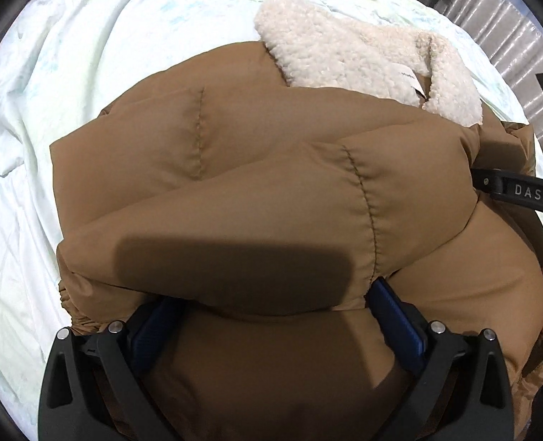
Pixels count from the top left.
> Depth to the point at (158, 135), please.
9.6 centimetres
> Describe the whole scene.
A brown, puffy padded garment with stitched seams fills most of the view, lying on a pale, wrinkled surface. A fuzzy, cream-coloured lining shows near the top. Black gripper fingers reach in from the bottom edge, and another dark device part is at the right.
> which of the brown padded jacket at (261, 192) and the point at (232, 133) does the camera see from farther away
The point at (232, 133)
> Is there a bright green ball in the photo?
No, there isn't.
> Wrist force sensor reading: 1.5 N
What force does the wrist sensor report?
The wrist sensor reports a force of 1.5 N.
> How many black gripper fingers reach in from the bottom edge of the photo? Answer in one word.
Two
> From the viewpoint of this shot, is the point at (339, 122) under 4.7 centimetres away?
Nope
